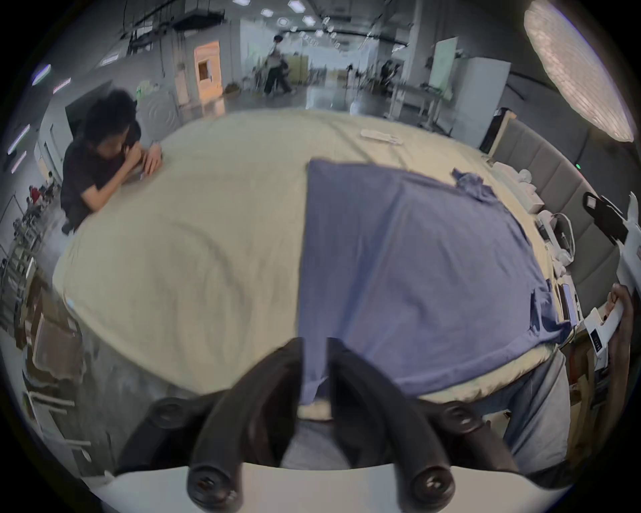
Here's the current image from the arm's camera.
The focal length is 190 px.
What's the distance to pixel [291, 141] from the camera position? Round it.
about 50cm

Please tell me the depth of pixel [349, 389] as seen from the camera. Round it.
about 6cm

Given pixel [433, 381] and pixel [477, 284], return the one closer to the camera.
pixel [433, 381]

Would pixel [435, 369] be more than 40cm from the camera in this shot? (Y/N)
N

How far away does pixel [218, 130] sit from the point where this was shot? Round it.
about 60cm

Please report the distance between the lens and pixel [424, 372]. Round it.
about 18cm

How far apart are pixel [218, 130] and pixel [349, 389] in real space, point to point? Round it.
about 90cm

